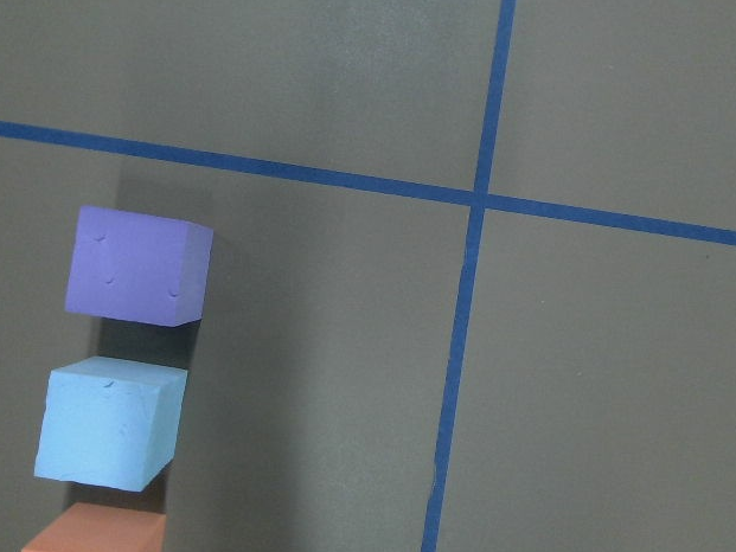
<question>If I'm looking through this camera, how far away is the spot at pixel (x=441, y=499)? No need to be exact.</question>
<answer>About 37 centimeters.</answer>
<question>What's the range from the camera to the spot at pixel (x=525, y=160)? No need to be exact.</question>
<answer>About 37 centimeters.</answer>
<question>If I'm looking through this camera, how far away is the spot at pixel (x=505, y=305)? No need to be exact.</question>
<answer>About 37 centimeters.</answer>
<question>From the camera, how far is the spot at pixel (x=450, y=534)? No need to be exact.</question>
<answer>About 37 centimeters.</answer>
